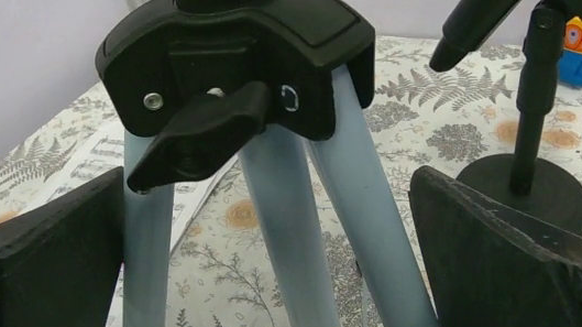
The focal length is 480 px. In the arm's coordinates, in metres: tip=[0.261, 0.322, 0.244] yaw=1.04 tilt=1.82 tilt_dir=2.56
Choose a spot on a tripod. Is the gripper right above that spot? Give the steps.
Tripod: at (235, 62)
Spot straight below the gripper: (271, 178)
Error right in the image ≈ 0.002 m
Error up in the image ≈ -0.014 m (measured in the arm's xy plane; from this camera angle, the point appears above the landing spot)
Image right, in the arm's axes = (cos(yaw), sin(yaw)) = (cos(1.04), sin(1.04)) = (0.506, 0.862)
Image up, in the arm's axes = (-sin(yaw), cos(yaw)) = (-0.862, 0.506)
Move = error right · image right + error up · image up = 0.002 · (0.506, 0.862) + (-0.014) · (-0.862, 0.506) = (0.013, -0.005) m
Target = tip + move = (0.261, 0.322) + (0.013, -0.005) = (0.274, 0.317) m
Length of the move = √(0.013² + (-0.005)²) = 0.014 m
Lined up (within 0.02 m)? 0.014 < 0.02, so yes
